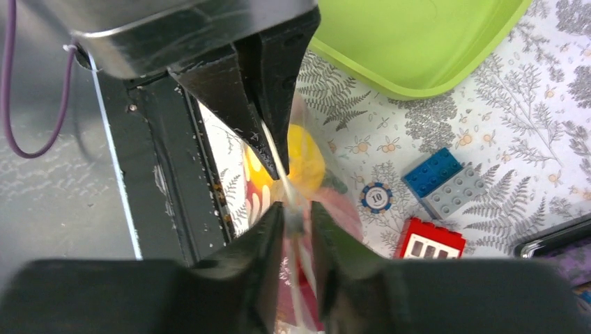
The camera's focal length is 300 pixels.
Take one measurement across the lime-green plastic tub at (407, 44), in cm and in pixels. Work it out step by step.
True size ≈ 19.2 cm
Edge pixels: (313, 50), (492, 50)
Size in pixels = 492 − 313 = 179 px
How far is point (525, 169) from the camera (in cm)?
36.9
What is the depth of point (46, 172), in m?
0.447
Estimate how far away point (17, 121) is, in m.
0.468
